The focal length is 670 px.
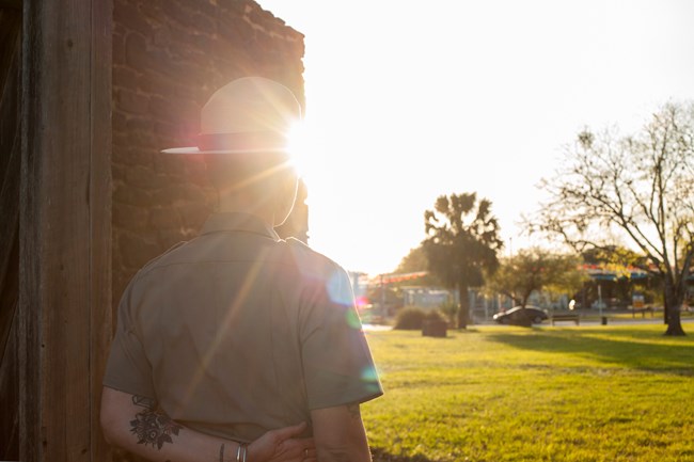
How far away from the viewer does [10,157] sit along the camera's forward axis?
3.91 meters

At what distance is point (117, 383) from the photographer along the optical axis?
1.89 metres

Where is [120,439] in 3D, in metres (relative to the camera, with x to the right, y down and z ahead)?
(-0.64, 0.59, 1.90)

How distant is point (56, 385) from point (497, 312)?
2535 inches

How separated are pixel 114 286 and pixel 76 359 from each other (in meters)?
0.89

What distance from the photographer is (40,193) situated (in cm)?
326

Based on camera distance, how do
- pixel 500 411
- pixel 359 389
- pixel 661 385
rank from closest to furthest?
pixel 359 389 → pixel 500 411 → pixel 661 385

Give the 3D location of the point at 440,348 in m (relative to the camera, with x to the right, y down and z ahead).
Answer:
(3.33, 4.18, 23.91)

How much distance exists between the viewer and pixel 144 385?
6.28ft

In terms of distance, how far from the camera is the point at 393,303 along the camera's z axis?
231ft

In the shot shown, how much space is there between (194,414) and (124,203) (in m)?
2.81

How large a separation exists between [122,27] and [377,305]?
64.4 metres

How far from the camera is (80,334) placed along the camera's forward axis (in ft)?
11.1

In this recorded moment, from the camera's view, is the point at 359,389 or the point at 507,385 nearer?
the point at 359,389

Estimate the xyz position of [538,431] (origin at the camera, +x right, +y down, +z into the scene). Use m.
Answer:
(2.44, 2.56, 8.55)

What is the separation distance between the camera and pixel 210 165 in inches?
72.9

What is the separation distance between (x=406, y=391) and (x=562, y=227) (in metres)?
21.3

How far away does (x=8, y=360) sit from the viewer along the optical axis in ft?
12.4

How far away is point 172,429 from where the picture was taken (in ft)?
6.16

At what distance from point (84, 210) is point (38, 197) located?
0.80 feet

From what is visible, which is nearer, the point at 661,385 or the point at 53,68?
the point at 53,68

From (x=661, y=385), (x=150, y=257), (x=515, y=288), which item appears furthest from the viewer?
(x=515, y=288)

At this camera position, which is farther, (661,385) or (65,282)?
(661,385)
